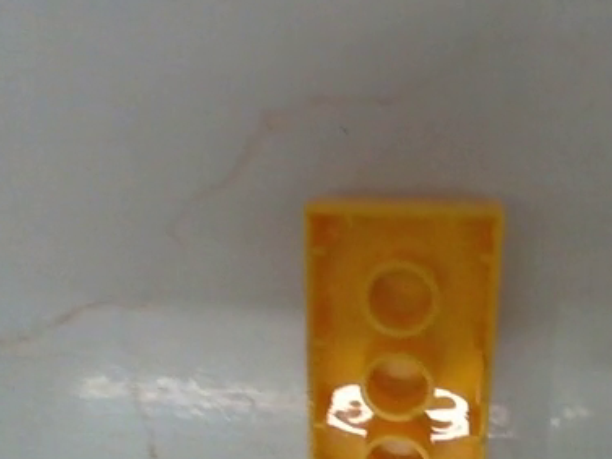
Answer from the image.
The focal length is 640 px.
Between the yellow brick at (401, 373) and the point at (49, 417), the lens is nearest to the yellow brick at (401, 373).
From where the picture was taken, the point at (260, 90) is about 11.4 centimetres away.
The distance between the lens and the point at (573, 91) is 10.3 centimetres.
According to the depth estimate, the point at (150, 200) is 12.3 centimetres from the camera.
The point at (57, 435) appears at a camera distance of 14.0 centimetres.
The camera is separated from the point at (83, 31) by 11.8 centimetres.
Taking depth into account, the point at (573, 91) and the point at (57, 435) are 12.5 centimetres apart.
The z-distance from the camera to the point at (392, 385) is 11.0 centimetres.
